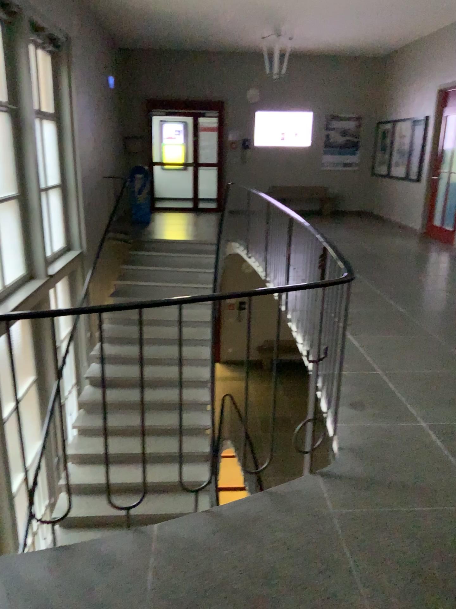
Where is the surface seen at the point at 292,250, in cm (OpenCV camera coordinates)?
(55, -40, 425)

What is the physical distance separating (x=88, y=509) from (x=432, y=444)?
1.70 m

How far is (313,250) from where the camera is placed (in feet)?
13.4

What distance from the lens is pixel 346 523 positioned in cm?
202

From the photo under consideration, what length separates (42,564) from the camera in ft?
5.82

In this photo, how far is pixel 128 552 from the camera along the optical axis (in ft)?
6.04

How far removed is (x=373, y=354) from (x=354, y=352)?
0.14 m

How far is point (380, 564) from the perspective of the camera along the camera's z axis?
71.7 inches

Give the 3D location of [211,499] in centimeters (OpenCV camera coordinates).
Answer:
(-7, 85, 213)

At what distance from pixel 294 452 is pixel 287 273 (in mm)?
2136

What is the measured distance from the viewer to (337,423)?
275 cm

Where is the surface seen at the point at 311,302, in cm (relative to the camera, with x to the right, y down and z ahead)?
(70, 4, 419)

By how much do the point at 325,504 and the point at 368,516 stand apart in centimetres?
17

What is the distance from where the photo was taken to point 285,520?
2.02 metres

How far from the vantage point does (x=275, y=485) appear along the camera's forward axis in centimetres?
225

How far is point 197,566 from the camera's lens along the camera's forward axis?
5.88 feet
